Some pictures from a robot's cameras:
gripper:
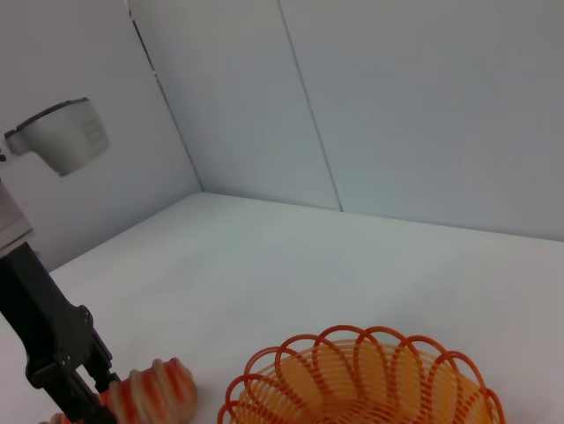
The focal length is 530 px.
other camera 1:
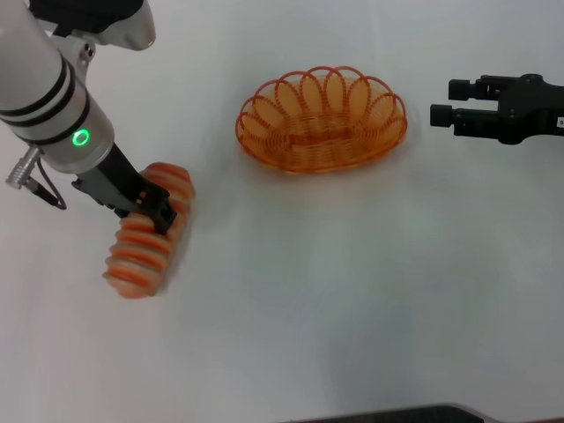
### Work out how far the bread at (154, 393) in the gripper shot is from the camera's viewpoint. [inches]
16.5

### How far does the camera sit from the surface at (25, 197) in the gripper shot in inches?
34.2

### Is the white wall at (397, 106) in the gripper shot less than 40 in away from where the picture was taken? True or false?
True.

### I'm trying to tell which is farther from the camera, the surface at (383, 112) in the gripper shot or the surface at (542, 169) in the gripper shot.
surface at (383, 112) in the gripper shot

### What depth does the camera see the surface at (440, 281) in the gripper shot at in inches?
19.0

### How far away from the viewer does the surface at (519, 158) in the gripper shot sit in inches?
18.5

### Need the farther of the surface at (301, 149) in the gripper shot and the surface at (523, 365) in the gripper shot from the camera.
surface at (301, 149) in the gripper shot

